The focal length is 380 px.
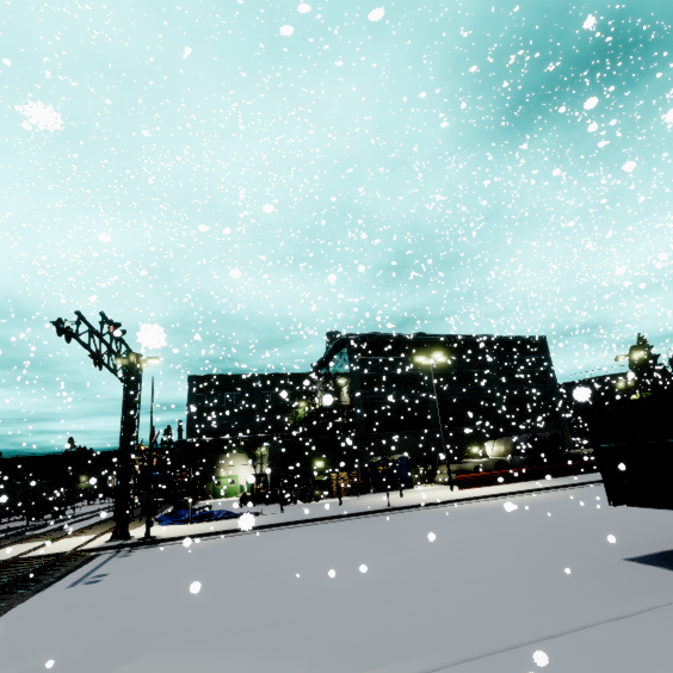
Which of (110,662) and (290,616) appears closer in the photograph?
(110,662)

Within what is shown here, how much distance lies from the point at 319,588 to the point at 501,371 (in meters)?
38.1

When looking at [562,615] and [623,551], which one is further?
[623,551]

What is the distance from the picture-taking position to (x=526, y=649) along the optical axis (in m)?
4.72

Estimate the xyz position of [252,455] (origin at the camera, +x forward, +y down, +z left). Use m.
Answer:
(47.10, 15.07, 10.42)

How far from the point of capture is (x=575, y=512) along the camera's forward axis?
15.4 m

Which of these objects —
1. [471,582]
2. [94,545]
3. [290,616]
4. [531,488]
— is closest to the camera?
[290,616]

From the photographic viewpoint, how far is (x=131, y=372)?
18.9m

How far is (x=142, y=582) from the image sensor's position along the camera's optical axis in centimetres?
1088

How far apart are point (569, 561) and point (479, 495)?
13.7 meters

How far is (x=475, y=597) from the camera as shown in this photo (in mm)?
7356

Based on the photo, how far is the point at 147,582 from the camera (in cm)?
1083

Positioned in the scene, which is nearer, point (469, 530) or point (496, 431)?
point (469, 530)

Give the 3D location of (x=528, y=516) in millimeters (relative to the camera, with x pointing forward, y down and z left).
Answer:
(15586, 7628, -8044)

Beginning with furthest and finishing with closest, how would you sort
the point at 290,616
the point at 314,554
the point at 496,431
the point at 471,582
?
the point at 496,431 > the point at 314,554 > the point at 471,582 > the point at 290,616

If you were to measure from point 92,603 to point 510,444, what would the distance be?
3320 cm

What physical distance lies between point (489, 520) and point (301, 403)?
37.0 meters

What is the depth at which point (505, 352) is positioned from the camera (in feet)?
141

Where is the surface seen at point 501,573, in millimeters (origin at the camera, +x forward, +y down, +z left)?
(8645, 5592, -3871)

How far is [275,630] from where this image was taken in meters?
6.71

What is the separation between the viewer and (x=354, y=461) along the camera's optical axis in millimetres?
34282

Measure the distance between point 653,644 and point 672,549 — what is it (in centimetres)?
663

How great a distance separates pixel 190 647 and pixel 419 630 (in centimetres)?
392
